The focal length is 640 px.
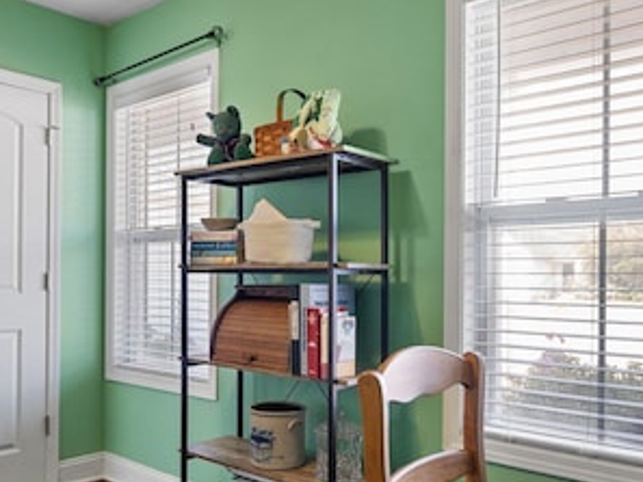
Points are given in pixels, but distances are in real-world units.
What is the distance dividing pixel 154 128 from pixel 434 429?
6.93 feet

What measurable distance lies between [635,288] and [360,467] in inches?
40.3

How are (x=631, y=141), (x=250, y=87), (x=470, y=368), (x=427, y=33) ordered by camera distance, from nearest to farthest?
(x=470, y=368) < (x=631, y=141) < (x=427, y=33) < (x=250, y=87)

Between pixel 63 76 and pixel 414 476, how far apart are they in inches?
115

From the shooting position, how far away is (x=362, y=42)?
95.9 inches

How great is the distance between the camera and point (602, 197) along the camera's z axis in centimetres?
191

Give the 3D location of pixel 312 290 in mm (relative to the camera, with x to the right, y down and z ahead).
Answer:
(-36, 170, 2140)

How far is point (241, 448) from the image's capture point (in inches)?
97.2

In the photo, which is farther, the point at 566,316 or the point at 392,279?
the point at 392,279

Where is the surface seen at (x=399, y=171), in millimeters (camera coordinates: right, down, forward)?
(266, -240, 2304)

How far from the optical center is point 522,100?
2.08 meters

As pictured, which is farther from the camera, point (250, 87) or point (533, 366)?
point (250, 87)

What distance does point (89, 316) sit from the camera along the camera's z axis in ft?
11.2

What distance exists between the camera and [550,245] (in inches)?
78.6

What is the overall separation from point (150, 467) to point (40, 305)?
1.01 m

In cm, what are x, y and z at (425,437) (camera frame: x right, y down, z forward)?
(35, 67, 219)

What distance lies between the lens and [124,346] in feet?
11.2

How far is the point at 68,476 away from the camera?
3240 mm

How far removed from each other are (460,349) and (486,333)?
0.32 ft

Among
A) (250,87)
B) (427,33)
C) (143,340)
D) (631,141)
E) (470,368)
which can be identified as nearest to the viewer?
(470,368)

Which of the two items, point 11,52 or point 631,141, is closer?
point 631,141

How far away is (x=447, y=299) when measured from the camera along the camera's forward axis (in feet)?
7.01

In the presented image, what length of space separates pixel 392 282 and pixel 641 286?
30.8 inches
